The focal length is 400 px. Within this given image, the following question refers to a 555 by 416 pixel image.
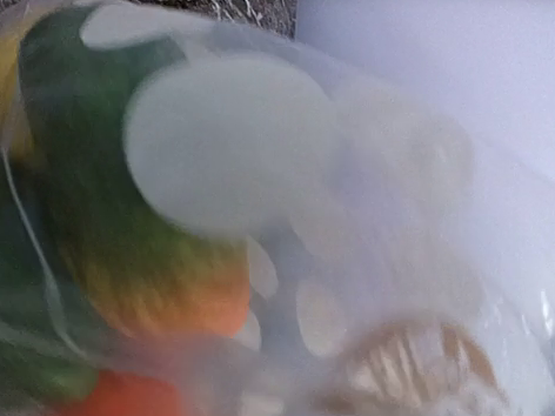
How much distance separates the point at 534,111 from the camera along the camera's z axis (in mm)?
502

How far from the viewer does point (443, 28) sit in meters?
0.553

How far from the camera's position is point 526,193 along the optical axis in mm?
495

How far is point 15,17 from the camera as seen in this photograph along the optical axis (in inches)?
5.84

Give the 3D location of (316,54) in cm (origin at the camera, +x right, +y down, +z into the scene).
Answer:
(6.5, -24.1, 60.4)

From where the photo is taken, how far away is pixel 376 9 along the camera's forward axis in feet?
1.924

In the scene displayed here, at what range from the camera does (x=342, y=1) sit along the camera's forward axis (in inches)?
23.79

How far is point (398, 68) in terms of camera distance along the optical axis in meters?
0.570

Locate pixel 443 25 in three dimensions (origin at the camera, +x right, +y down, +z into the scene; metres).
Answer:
(0.263, -0.284, 0.552)

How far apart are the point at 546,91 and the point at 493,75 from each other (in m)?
0.087

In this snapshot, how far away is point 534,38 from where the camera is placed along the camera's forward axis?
0.505 m

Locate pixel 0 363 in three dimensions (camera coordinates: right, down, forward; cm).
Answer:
(-10.7, 6.0, 12.2)

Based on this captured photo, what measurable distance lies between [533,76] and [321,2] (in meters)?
0.358

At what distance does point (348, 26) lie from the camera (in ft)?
1.964
